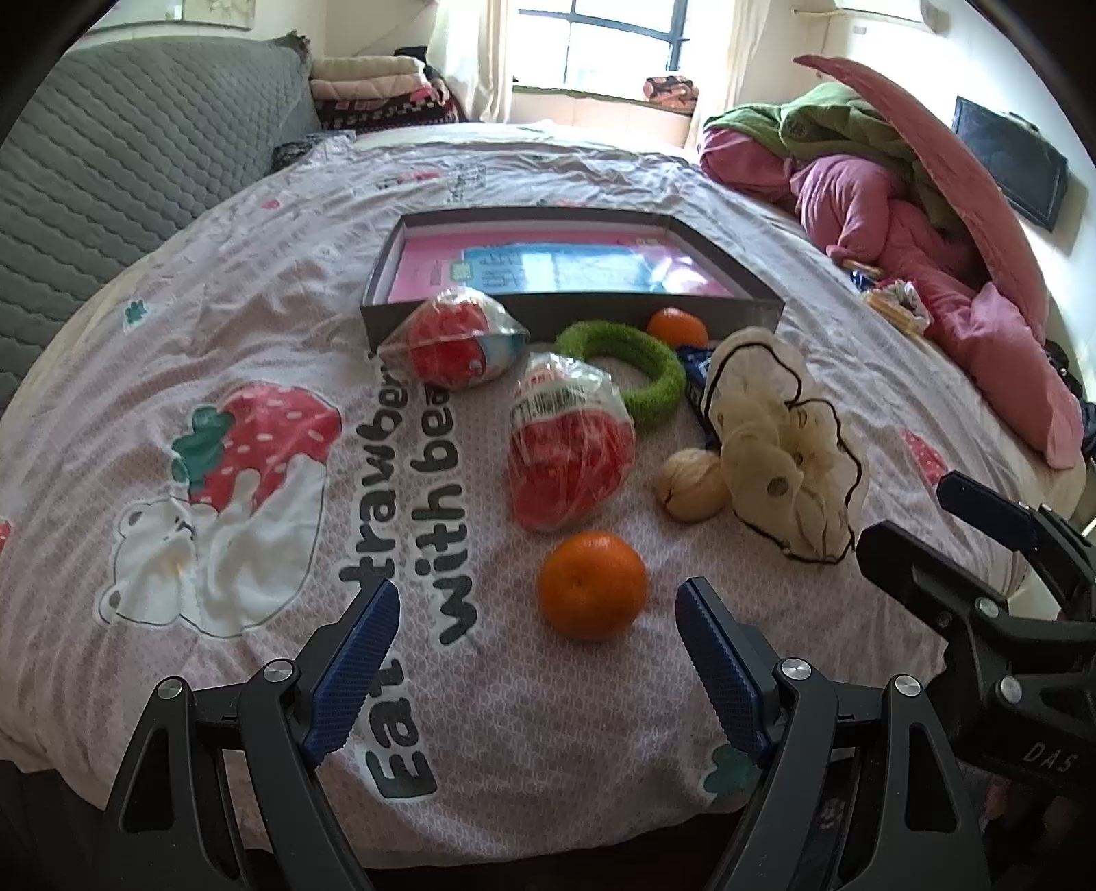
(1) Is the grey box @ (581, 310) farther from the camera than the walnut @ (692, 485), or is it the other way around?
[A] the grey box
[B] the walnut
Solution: [A] the grey box
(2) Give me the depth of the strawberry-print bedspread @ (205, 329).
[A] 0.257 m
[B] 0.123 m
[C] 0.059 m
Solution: [A] 0.257 m
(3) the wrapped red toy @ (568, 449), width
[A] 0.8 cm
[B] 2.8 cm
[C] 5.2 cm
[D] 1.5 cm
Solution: [C] 5.2 cm
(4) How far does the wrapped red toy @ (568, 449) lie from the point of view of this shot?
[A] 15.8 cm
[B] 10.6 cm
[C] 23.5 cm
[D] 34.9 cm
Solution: [A] 15.8 cm
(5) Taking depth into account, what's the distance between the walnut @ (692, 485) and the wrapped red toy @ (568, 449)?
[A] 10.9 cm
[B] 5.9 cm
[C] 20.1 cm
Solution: [B] 5.9 cm
